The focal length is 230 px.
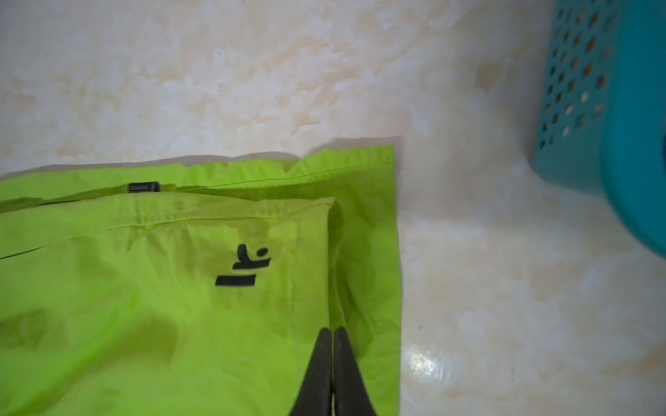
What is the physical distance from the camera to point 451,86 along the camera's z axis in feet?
0.557

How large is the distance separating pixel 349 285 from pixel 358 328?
0.103 feet

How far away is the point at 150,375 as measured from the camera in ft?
0.664

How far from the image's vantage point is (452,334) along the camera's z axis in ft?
0.565

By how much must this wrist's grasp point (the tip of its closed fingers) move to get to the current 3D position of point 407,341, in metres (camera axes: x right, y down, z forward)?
(0.060, 0.045, 0.085)

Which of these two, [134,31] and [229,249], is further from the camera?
[134,31]

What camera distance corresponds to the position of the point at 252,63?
8.00 inches

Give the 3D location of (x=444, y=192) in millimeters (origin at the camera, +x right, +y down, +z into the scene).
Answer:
(84, -11, 172)

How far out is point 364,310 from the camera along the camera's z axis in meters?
0.180

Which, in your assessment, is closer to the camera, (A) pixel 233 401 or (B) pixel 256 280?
(B) pixel 256 280

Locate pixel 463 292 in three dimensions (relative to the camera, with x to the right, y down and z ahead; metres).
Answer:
(0.097, 0.057, 0.170)

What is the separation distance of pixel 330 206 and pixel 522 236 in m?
0.135

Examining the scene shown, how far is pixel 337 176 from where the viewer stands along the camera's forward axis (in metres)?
0.186

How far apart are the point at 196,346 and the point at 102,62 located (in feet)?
0.917

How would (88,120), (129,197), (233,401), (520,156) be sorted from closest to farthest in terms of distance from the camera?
(520,156) → (233,401) → (129,197) → (88,120)

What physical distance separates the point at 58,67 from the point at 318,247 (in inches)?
13.60

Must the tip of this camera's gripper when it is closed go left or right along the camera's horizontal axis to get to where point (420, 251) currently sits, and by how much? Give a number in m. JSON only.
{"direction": "right", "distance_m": 0.069}

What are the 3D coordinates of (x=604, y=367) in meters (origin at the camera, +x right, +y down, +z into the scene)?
(0.181, 0.098, 0.153)

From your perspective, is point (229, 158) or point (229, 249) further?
point (229, 158)

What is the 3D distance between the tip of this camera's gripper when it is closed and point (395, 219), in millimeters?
107

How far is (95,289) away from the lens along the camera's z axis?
0.217 meters

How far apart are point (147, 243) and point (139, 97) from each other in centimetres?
13.8

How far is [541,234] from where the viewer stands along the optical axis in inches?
6.28

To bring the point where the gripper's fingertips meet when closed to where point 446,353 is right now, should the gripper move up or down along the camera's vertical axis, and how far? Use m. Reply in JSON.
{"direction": "down", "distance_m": 0.050}

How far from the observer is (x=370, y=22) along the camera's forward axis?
0.181 m

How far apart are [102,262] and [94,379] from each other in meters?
0.100

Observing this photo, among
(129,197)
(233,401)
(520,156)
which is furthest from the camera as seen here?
(129,197)
